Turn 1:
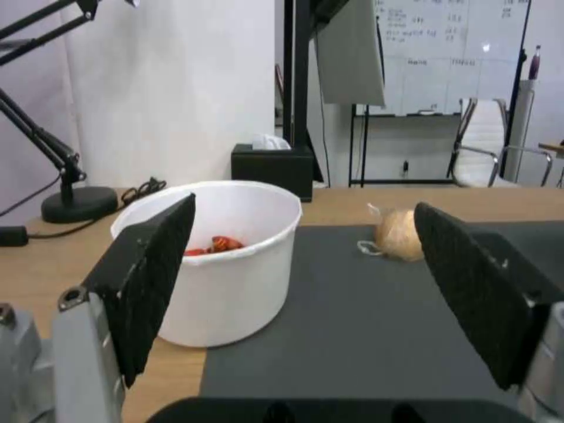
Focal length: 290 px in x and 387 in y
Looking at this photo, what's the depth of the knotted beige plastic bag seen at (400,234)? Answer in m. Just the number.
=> 0.46
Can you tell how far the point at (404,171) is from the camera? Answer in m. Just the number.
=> 3.16
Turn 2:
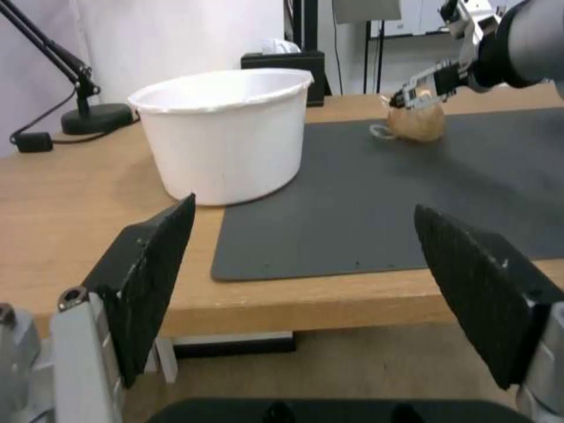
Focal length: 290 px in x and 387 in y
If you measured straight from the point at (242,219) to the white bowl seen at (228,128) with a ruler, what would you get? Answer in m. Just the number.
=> 0.07
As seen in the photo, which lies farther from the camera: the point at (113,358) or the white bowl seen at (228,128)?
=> white bowl seen at (228,128)
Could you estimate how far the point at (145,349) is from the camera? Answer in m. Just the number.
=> 0.09
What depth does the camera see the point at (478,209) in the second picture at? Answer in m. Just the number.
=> 0.30
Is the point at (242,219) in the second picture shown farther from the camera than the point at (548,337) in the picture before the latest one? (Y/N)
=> Y
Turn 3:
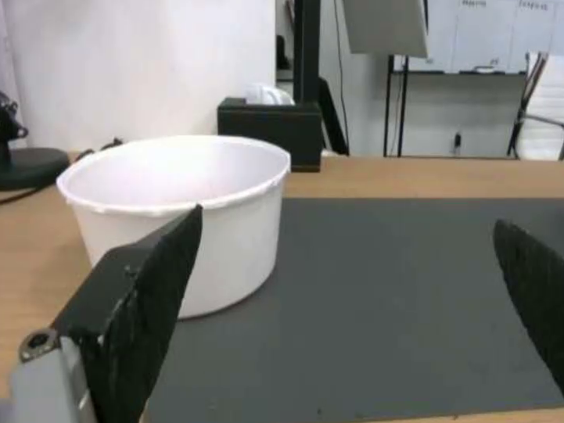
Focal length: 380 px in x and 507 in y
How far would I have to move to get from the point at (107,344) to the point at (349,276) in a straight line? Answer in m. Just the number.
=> 0.37
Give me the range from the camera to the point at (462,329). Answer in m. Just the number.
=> 0.34
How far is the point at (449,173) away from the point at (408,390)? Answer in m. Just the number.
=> 0.57
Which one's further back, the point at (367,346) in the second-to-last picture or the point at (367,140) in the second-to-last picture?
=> point at (367,346) in the second-to-last picture
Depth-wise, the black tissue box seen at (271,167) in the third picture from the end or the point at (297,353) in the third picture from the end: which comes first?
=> point at (297,353) in the third picture from the end
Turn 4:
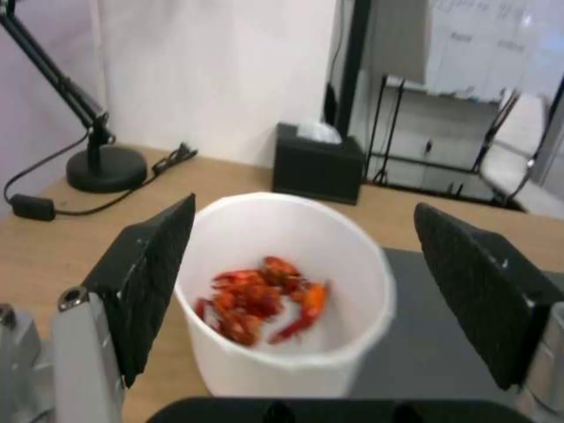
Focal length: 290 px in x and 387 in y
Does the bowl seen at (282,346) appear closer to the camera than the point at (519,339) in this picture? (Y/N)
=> N
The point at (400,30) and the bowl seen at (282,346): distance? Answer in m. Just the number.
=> 1.70
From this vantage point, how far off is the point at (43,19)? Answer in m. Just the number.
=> 0.61
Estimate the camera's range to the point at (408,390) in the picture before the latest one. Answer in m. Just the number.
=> 0.28
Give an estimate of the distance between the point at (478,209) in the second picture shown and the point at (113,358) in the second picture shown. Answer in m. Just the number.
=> 0.34
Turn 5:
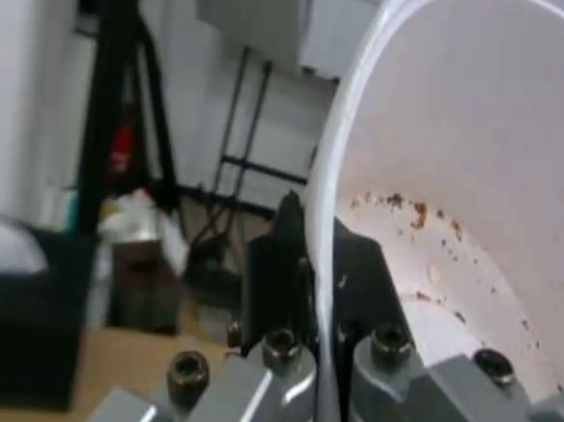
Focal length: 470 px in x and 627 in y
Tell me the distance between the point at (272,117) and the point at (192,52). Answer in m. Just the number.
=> 0.60
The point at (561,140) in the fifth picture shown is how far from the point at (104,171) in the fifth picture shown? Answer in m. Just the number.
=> 0.59
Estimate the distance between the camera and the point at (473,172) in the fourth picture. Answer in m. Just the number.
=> 2.58
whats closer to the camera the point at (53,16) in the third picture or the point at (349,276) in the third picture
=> point at (349,276) in the third picture
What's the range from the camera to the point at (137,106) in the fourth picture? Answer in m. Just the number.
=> 0.72
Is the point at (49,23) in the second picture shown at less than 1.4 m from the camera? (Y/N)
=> Y
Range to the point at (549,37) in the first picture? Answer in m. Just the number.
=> 2.77
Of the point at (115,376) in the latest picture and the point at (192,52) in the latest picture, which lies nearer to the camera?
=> point at (115,376) in the latest picture
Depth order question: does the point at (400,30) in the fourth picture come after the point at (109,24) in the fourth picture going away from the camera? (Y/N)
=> Y
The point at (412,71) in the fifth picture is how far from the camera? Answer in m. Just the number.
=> 0.20
